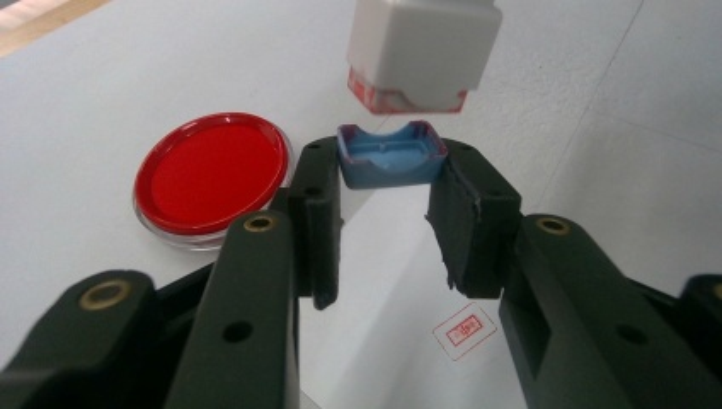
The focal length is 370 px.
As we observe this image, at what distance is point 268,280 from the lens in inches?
2.47

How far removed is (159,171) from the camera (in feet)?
0.603

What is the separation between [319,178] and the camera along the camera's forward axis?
9.1 centimetres

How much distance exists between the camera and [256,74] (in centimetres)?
24.5

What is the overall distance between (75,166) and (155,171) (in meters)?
0.066

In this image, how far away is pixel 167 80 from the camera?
249 millimetres

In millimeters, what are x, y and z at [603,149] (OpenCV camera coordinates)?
(124, -28, 186)

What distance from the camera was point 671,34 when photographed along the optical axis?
235mm

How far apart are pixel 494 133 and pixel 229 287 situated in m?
0.174

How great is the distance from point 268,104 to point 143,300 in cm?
18.6

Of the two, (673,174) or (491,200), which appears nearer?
(491,200)

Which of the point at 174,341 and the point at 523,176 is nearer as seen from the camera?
the point at 174,341

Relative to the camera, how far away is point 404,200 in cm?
17.8

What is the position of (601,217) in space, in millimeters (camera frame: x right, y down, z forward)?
(109, 6, 164)

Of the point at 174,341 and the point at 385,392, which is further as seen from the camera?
the point at 385,392

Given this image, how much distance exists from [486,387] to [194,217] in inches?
5.43

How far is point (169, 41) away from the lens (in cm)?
27.8

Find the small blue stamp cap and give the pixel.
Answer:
(390,155)
